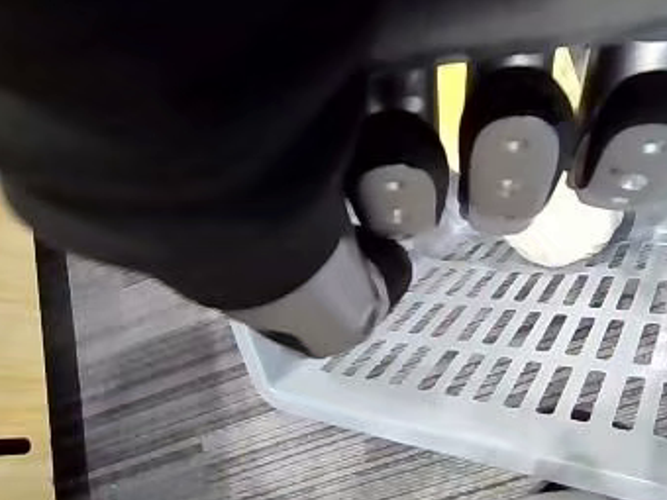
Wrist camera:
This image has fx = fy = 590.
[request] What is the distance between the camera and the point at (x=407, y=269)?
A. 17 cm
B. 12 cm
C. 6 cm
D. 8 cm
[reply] B.
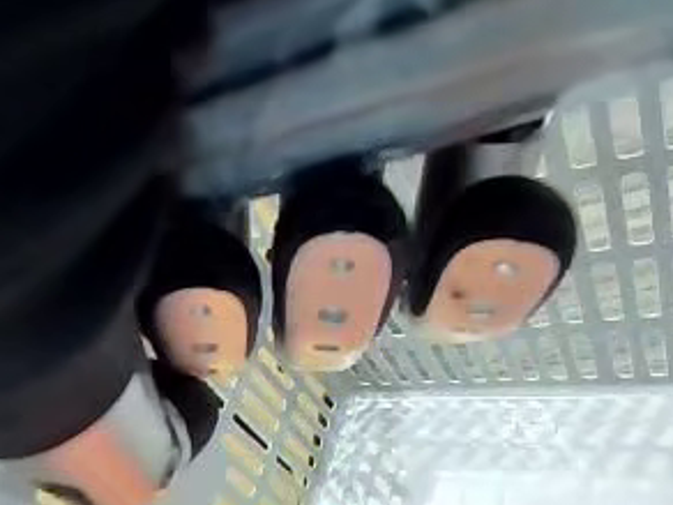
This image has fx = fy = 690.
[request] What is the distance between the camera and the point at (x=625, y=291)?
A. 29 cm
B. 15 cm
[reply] A.
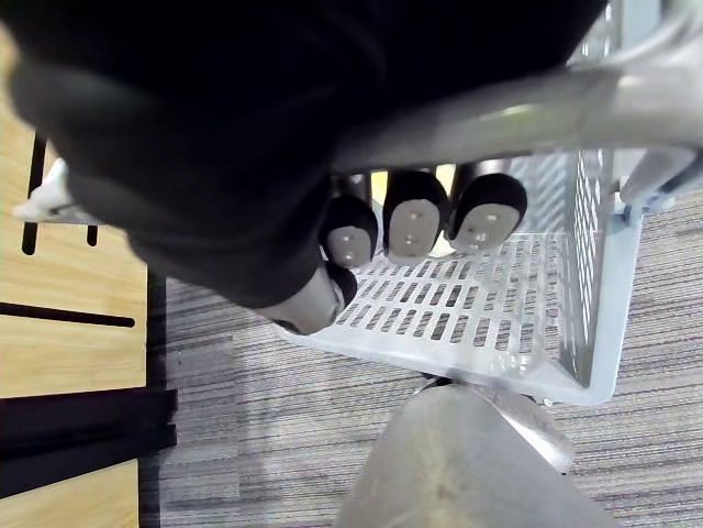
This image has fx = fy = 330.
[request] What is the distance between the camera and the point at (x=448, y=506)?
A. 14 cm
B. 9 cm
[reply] B.
